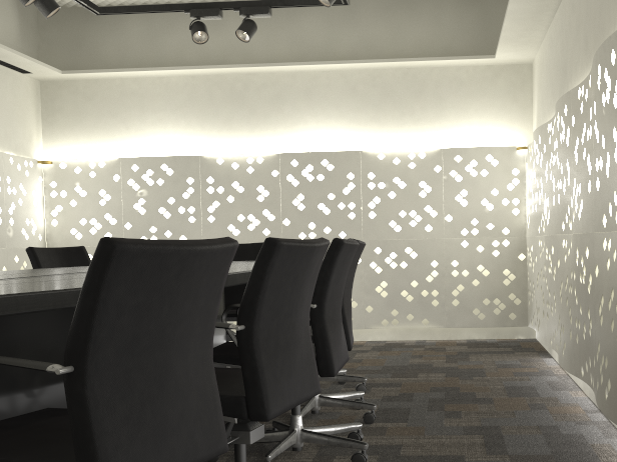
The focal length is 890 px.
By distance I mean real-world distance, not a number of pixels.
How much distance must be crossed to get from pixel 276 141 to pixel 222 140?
1.35 feet

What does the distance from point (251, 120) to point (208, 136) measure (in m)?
0.35

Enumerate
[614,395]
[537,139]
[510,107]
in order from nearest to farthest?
1. [614,395]
2. [537,139]
3. [510,107]

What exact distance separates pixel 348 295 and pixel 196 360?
1.87m

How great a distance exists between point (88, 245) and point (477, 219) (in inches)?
114

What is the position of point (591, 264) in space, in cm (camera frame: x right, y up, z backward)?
(111, -13, -342)

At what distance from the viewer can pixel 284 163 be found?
659 centimetres

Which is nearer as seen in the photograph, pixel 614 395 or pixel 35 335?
pixel 35 335

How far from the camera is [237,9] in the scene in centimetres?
511

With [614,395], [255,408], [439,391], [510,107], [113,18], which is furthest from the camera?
[113,18]

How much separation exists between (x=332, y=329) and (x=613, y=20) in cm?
160

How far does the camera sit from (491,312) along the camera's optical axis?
20.8 ft

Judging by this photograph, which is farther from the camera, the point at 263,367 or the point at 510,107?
the point at 510,107

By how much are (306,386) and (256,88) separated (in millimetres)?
4625

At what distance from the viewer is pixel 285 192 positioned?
659 cm

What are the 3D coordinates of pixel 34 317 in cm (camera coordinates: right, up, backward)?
(-67, -22, -225)

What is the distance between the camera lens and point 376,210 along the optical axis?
648 centimetres

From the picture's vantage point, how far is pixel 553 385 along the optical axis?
4326 mm

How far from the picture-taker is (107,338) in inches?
59.4

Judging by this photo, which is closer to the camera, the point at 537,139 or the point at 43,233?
the point at 537,139

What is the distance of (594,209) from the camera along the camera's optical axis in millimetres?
3362

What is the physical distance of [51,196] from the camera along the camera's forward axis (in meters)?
6.87

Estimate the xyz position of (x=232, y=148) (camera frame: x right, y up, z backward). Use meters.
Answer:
(-0.56, 0.61, -6.80)
